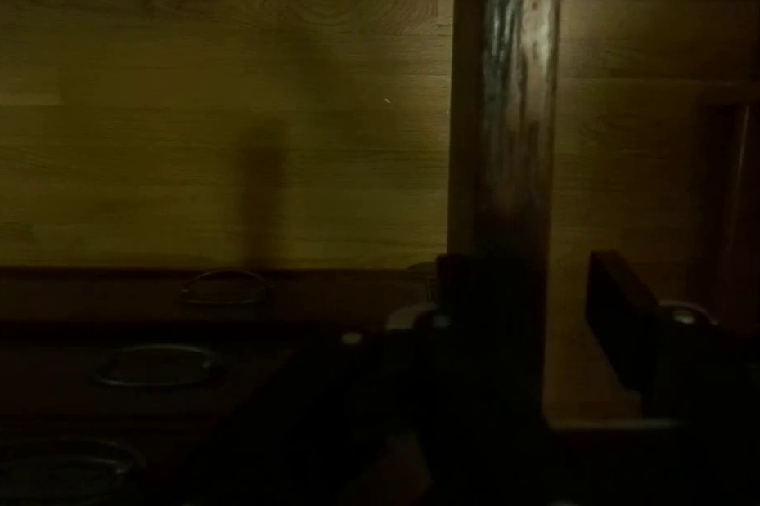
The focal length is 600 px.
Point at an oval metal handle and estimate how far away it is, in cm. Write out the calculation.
Pixel: (209, 364)
Edges: (98, 365), (221, 365)
Apparent size = 221 - 98 = 123 px
Real size ≈ 9.9 cm
Depth = focal length * real size / apparent size = 600 * 9.9 / 123 = 48.3 cm
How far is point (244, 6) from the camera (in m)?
0.881
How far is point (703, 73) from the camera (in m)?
0.918
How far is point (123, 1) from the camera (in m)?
0.873
